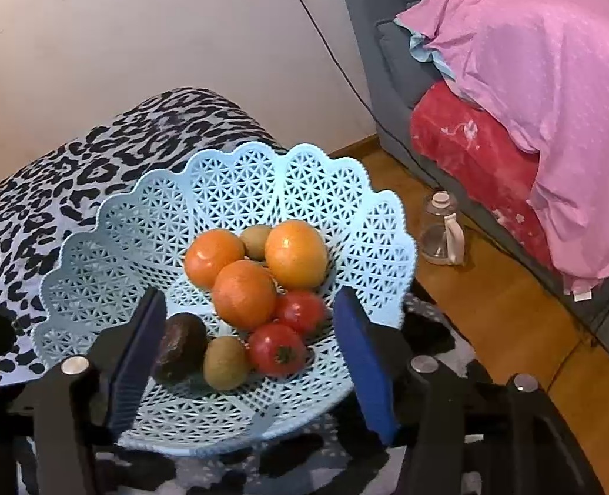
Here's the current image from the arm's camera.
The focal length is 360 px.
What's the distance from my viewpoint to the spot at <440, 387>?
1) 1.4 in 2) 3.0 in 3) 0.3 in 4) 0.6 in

2) 3.0 in

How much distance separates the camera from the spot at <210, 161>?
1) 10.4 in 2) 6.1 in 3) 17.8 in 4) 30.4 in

1) 10.4 in

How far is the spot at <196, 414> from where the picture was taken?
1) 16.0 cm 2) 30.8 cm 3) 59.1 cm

1) 16.0 cm

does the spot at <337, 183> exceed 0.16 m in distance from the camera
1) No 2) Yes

2) Yes

